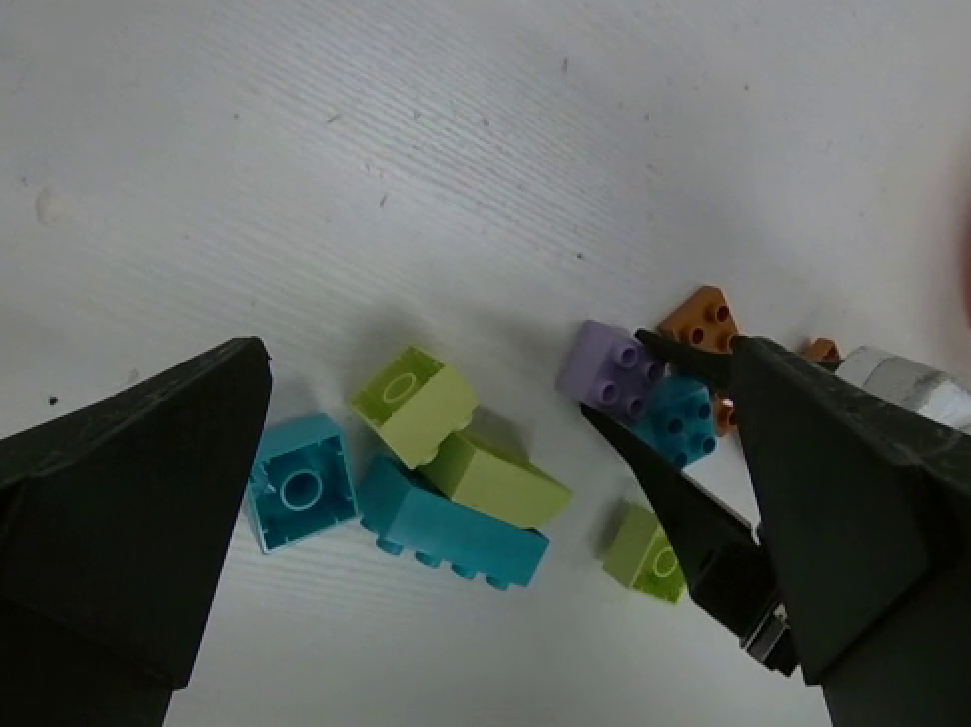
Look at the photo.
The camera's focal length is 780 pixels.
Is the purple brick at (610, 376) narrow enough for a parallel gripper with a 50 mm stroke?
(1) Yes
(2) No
1
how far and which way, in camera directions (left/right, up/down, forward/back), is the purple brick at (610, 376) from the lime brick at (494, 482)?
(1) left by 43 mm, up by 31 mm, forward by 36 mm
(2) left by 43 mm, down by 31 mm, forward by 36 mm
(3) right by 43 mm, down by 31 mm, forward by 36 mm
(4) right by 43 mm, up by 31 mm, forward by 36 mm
4
